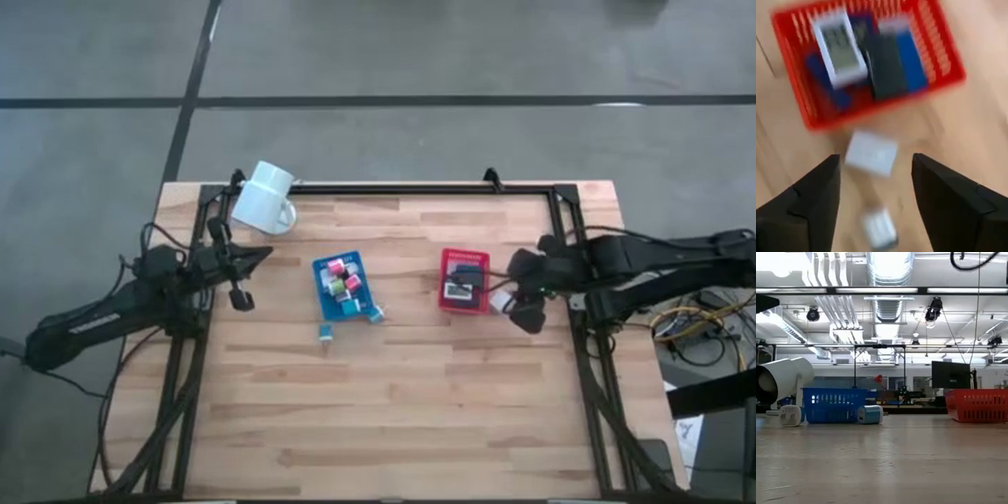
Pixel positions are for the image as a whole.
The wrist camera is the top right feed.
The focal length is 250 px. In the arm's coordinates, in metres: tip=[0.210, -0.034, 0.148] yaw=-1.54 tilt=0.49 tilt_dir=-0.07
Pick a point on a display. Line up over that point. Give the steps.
Display: at (840, 45)
Where the gripper would land: (860, 161)
Offset right in the picture: about -0.021 m
Offset up in the picture: about 0.108 m
Picture right, in the arm's axes = (cos(yaw), sin(yaw)) = (cos(-1.54), sin(-1.54)) = (0.031, -1.000)
Picture up, in the arm's axes = (-sin(yaw), cos(yaw)) = (1.000, 0.031)
Move = offset right * picture right + offset up * picture up = -0.021 * (0.031, -1.000) + 0.108 * (1.000, 0.031) = (0.107, 0.024) m
New position = tip + move = (0.210, -0.034) + (0.107, 0.024) = (0.317, -0.010) m
Distance to move = sqrt(0.107^2 + 0.024^2) = 0.110 m
Lined up before moving (within 0.02 m)? 0.110 >= 0.02, so no
